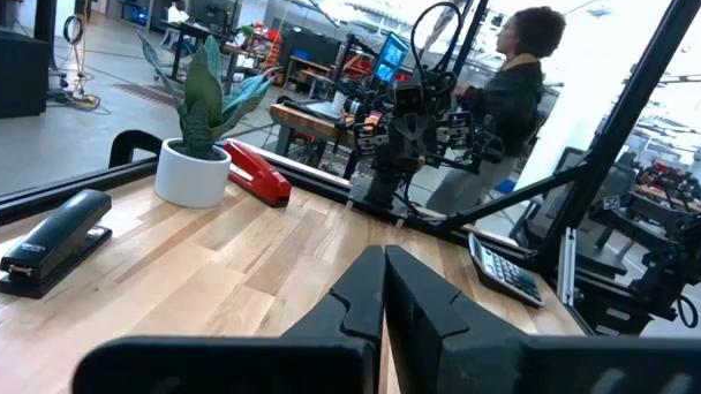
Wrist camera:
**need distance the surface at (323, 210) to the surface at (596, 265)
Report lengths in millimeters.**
2005

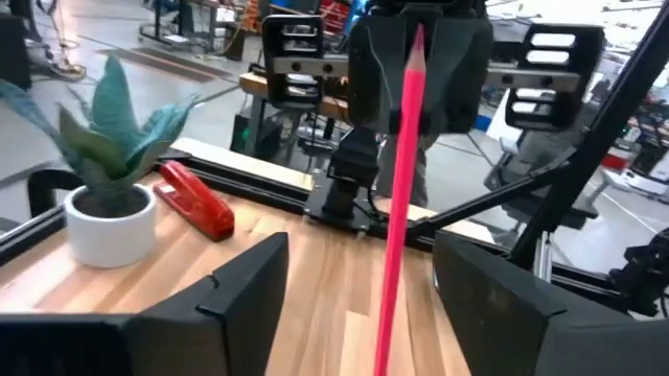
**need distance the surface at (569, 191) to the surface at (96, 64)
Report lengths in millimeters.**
4707

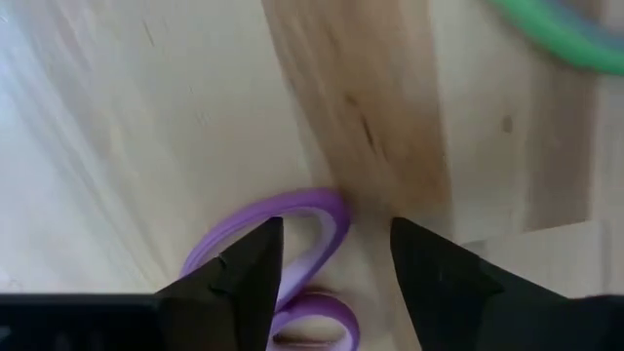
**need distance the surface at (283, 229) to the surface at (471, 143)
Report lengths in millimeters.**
64

